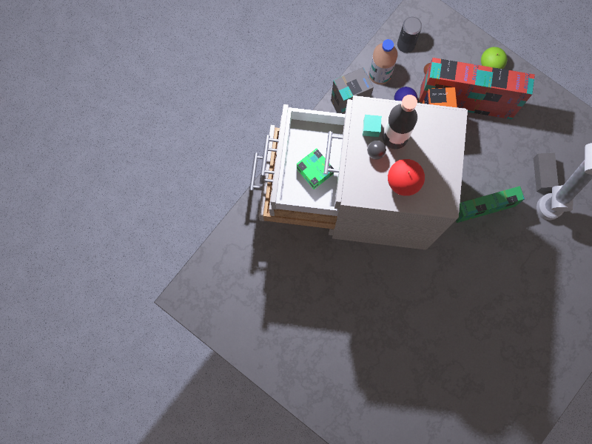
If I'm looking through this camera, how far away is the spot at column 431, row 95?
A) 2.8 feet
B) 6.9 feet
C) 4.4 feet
B)
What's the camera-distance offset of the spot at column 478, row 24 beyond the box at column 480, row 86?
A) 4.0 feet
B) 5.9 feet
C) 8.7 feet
A)
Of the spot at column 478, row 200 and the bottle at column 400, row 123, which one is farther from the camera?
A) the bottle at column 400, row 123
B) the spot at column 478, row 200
B)
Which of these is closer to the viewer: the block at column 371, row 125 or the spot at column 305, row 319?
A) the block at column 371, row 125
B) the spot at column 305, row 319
A)
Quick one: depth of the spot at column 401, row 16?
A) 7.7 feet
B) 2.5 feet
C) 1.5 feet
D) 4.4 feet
A)
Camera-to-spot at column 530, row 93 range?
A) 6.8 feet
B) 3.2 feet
A)
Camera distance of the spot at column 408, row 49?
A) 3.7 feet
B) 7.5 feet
B)
